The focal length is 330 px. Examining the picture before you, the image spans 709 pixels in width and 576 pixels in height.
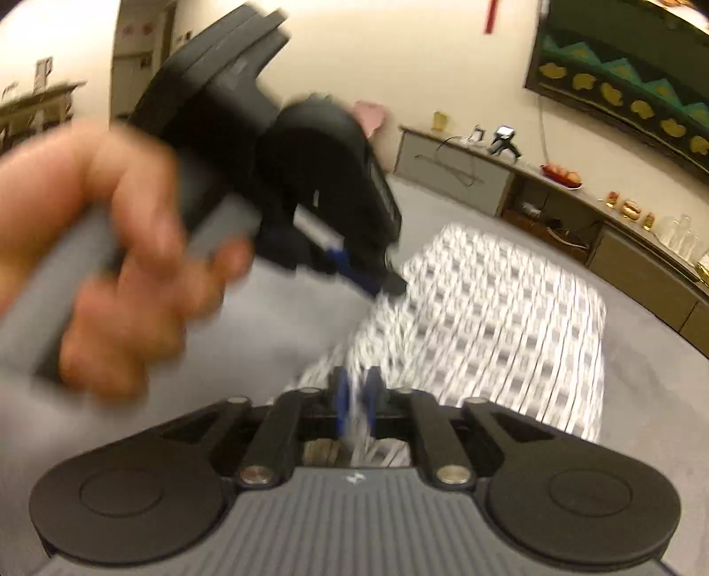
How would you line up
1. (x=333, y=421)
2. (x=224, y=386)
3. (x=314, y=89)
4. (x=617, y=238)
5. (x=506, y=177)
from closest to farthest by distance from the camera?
(x=333, y=421) → (x=224, y=386) → (x=617, y=238) → (x=506, y=177) → (x=314, y=89)

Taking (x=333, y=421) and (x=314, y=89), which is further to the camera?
(x=314, y=89)

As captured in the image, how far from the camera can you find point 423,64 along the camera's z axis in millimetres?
1564

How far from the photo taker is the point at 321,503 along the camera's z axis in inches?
1.99

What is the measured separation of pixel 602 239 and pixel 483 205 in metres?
0.577

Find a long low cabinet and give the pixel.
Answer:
(576,208)

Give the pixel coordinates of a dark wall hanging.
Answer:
(621,89)

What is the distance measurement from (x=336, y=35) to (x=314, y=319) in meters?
2.514

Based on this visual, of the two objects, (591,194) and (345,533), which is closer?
(345,533)

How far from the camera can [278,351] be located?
0.645 feet

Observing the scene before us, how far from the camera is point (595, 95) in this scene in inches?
39.42

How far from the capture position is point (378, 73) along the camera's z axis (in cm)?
177.0

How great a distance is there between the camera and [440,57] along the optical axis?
148.8 centimetres

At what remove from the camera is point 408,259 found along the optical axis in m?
0.314

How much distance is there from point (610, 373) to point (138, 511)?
32.2cm

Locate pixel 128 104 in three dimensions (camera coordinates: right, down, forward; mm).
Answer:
(-3016, -2699, 3000)

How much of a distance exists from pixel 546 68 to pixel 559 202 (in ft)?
2.281

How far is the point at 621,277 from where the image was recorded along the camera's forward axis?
105.9 centimetres

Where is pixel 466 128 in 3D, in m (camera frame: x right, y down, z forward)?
(0.617, -1.013, 1.605)
